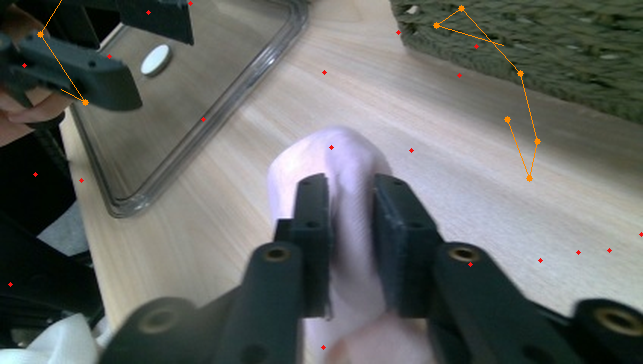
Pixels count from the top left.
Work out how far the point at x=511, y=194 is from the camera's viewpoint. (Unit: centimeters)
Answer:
12.1
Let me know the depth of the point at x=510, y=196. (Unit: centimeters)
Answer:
12.1
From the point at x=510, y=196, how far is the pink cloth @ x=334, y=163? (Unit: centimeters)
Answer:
6.7
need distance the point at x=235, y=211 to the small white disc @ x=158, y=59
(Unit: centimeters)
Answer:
20.7
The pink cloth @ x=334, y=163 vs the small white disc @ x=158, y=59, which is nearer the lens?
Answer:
pink cloth
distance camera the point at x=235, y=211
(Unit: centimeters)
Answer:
18.3
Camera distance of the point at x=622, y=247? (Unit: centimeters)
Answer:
10.0
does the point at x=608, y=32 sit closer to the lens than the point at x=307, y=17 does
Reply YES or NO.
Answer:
YES
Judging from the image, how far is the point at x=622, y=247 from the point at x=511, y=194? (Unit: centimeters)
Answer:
3.4
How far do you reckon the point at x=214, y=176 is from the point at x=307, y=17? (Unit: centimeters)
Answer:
12.9
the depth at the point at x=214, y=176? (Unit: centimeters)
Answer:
20.5
